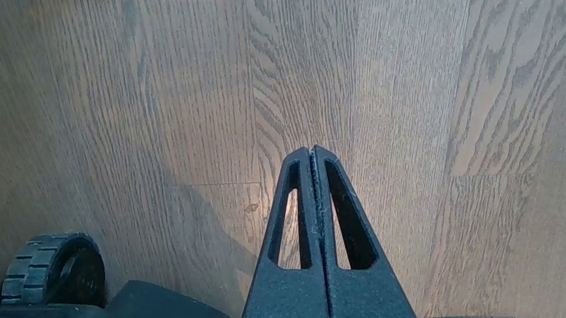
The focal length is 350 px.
> Estimate how far from the lens the surface at <290, 252> is.
52.3 cm.
> Estimate how far from the lens the surface at <203, 98> is.
44.0 cm.
> Estimate how far from the lens the surface at <23, 217> is.
51.3 cm.
> Estimate how far from the lens the surface at <178, 70> is.
42.9 cm.
> Estimate how far from the lens the surface at <162, 238> is.
52.1 cm.
> Estimate how far from the lens the surface at <264, 22> is.
40.6 cm.
